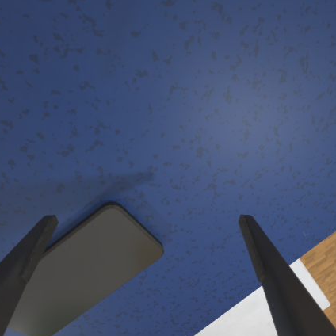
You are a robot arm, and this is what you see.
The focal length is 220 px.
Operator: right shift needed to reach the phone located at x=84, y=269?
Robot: no
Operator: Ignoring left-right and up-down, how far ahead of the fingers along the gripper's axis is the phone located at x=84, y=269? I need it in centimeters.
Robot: 1.1cm
